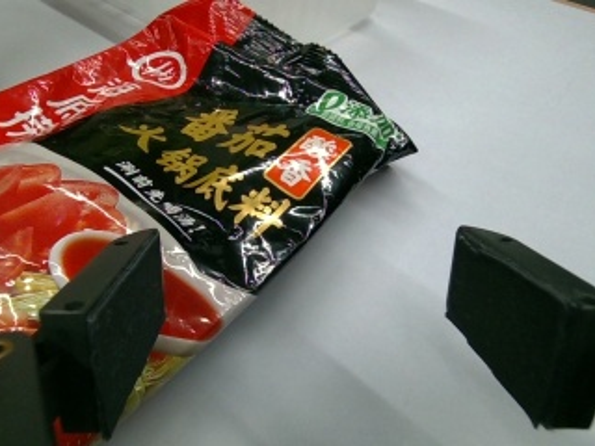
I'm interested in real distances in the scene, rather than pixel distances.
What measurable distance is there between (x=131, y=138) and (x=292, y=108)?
0.066 m

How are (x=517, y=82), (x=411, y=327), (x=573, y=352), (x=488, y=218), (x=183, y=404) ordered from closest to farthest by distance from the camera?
(x=573, y=352)
(x=183, y=404)
(x=411, y=327)
(x=488, y=218)
(x=517, y=82)

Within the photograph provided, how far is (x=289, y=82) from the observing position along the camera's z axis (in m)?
0.177

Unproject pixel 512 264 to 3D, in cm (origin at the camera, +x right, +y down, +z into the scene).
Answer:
(4.1, 0.8, 7.9)

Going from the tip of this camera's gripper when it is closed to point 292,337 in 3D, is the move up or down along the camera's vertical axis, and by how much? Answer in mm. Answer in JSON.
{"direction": "down", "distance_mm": 29}

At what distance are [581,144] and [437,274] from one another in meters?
0.131

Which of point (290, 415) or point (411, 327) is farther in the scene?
point (411, 327)

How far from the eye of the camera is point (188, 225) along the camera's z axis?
0.412 feet

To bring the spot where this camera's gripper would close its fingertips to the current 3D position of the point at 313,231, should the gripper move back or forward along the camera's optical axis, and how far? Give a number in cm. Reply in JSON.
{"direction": "forward", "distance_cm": 2.0}

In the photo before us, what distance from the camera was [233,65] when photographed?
0.184 meters

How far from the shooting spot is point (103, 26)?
0.261 meters

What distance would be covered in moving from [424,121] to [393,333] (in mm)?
129

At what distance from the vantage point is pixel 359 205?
177 mm

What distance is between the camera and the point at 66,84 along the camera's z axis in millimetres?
169

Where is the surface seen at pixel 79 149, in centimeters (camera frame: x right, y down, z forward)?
(-7.6, -2.6, 13.5)

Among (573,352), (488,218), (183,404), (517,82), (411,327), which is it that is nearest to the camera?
(573,352)

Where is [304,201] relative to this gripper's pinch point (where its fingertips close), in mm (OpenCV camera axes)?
(1, -16, 24)

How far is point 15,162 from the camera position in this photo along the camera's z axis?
12.1 cm

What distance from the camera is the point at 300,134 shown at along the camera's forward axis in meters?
0.154

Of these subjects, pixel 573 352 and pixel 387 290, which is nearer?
pixel 573 352

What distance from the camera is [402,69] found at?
25.5 cm

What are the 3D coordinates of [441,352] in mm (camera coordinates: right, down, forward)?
(47, 43, 136)

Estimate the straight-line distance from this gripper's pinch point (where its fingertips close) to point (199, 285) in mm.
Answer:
30

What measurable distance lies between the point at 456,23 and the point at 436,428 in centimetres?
28.8

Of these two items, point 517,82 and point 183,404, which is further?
point 517,82

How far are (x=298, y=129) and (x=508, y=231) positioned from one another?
9.9 centimetres

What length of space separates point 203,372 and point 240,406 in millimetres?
16
